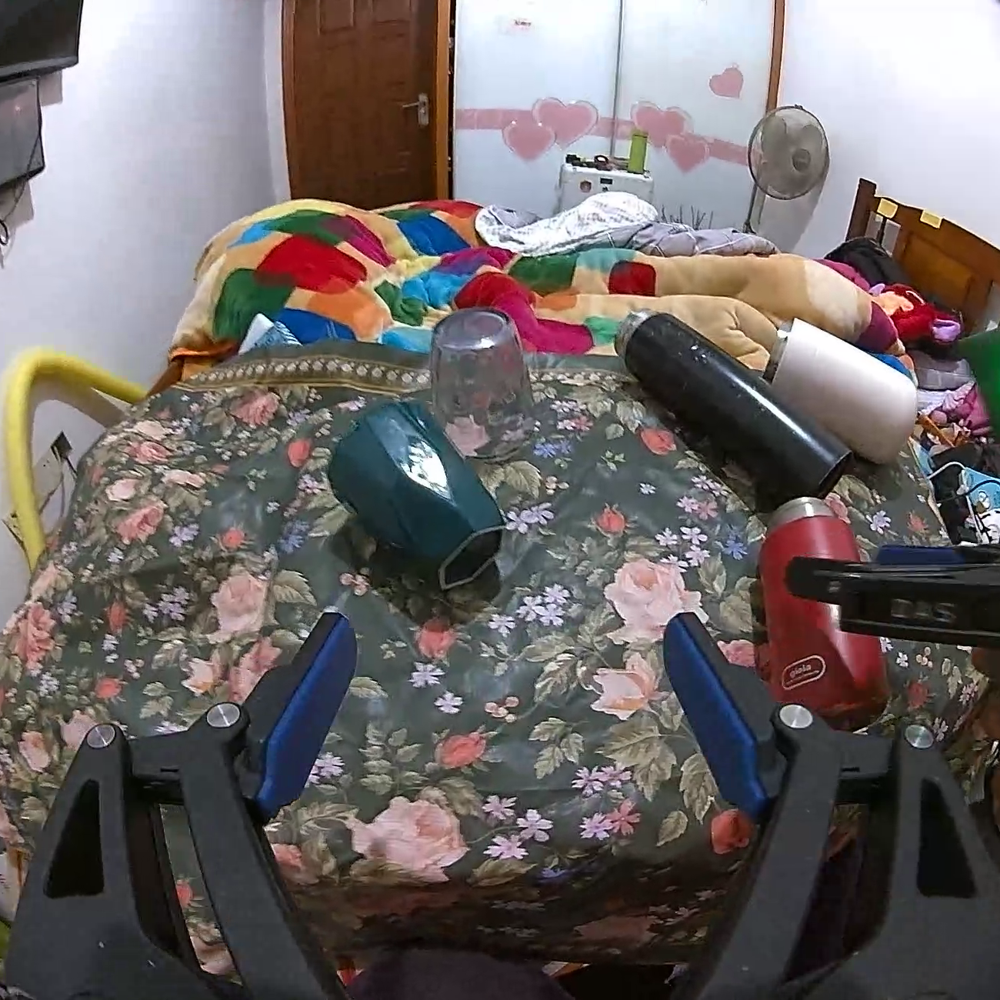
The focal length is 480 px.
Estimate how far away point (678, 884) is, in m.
0.156
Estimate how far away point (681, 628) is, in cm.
10.7
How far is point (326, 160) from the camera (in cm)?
197.4
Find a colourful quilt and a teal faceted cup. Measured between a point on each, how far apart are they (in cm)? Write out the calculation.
Colourful quilt: pixel (387, 270), depth ~ 71.6 cm
Teal faceted cup: pixel (418, 493), depth ~ 21.8 cm
Gap in the image plane ~ 41.3 cm
Depth gap = 71.6 - 21.8 = 49.8 cm
Distance = sqrt(gap in the image plane**2 + depth gap**2) = sqrt(41.3**2 + 49.8**2) = 64.7 cm
